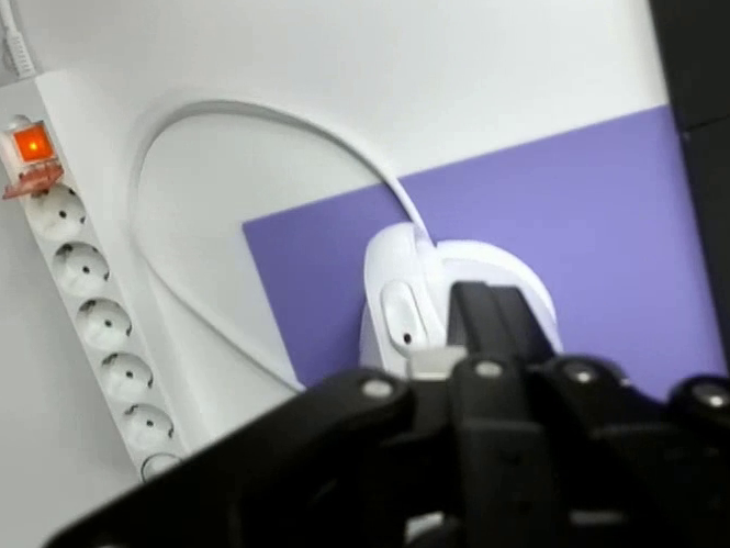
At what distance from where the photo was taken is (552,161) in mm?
525

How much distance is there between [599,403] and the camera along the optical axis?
0.121m

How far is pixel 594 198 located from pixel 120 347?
34.1cm

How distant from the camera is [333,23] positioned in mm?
503

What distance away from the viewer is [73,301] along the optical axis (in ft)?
1.813

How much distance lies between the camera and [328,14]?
1.647ft

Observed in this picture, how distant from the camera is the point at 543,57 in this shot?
50.2cm

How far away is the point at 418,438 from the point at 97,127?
0.475m

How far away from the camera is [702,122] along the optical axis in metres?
0.506

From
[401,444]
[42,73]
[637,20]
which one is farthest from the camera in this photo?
[42,73]

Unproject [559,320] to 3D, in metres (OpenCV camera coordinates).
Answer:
(0.135, 0.032, 0.566)

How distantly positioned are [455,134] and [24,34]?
291 millimetres

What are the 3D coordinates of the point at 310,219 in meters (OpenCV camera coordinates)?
(-0.038, -0.038, 0.552)

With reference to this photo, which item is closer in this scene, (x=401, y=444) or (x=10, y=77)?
(x=401, y=444)

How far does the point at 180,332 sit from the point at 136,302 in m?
0.047

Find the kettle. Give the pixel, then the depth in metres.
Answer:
(388, 261), 0.406 metres

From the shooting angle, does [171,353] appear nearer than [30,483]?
Yes

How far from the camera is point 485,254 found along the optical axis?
1.776ft
